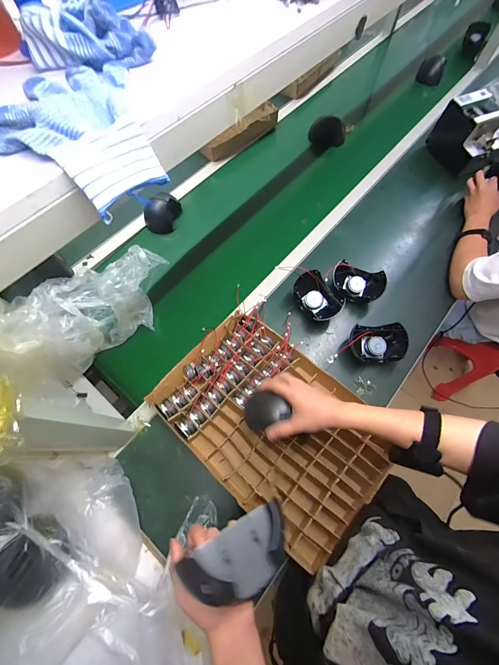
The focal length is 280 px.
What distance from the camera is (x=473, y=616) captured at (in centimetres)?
21.3

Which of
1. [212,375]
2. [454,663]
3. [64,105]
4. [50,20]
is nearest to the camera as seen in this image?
[454,663]

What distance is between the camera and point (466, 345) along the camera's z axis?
1040mm

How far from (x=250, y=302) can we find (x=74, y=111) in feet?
1.79

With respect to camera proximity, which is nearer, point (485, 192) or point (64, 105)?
point (64, 105)

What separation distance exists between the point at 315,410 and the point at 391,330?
0.33m

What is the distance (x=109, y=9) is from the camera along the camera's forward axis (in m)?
0.27

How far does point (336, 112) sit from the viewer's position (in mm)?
1403

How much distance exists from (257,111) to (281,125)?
93.5 centimetres

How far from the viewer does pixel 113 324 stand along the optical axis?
0.73 metres

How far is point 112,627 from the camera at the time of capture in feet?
1.62

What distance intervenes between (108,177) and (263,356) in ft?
1.55

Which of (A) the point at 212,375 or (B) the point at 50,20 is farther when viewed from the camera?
(A) the point at 212,375

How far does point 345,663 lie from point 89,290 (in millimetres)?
863

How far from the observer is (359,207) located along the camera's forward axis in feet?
2.93

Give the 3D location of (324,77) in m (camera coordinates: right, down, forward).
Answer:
(0.320, -1.089, 1.193)

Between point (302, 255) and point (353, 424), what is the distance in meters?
0.52

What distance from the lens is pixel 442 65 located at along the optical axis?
113.3 cm

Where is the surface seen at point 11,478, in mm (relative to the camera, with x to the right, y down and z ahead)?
(-453, 278, 533)

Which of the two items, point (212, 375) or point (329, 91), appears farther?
point (329, 91)

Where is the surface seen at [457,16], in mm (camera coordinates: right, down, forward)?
(1286, -1962, 1733)

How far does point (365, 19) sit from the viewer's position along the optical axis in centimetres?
42.4

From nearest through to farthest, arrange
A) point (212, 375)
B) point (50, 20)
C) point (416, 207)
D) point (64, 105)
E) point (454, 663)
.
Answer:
1. point (454, 663)
2. point (64, 105)
3. point (50, 20)
4. point (212, 375)
5. point (416, 207)
